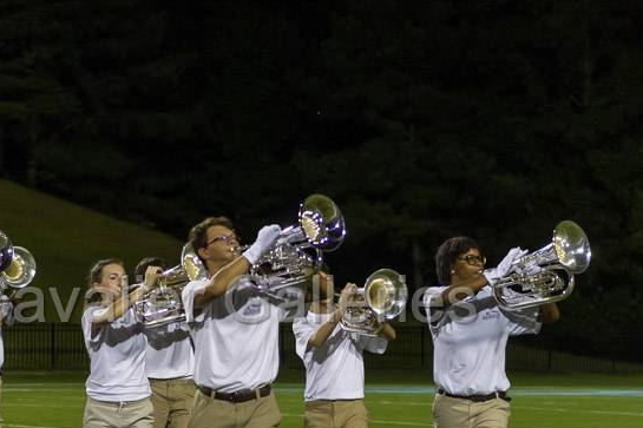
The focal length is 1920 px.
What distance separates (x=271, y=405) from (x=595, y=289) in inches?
1886

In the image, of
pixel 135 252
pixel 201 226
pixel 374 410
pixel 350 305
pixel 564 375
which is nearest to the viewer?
pixel 201 226

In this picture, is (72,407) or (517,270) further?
(72,407)

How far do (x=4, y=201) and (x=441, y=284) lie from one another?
159ft

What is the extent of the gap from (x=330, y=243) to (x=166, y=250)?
4606 centimetres

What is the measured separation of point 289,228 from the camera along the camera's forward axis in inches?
385

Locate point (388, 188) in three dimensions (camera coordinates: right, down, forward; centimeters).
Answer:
(204, -79, 5881)

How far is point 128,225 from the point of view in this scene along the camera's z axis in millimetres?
58913

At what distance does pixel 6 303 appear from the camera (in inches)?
508

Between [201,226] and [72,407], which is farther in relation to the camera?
[72,407]

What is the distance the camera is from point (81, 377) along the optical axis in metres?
38.4

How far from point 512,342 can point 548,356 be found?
2503mm

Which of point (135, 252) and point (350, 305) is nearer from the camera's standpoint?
point (350, 305)

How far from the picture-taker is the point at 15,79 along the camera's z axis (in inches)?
2648

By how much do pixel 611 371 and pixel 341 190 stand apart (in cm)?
1656

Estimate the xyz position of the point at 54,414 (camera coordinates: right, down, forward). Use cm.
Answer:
(-349, 262, 2498)

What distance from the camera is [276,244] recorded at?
947cm

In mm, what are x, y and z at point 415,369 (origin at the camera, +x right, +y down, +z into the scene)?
(2153, 3554, 43926)

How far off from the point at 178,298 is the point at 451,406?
1.87m

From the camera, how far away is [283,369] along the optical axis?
4190cm

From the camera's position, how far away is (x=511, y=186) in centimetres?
5803

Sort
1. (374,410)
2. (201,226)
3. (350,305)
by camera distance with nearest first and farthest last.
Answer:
(201,226)
(350,305)
(374,410)

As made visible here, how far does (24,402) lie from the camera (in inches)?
1091
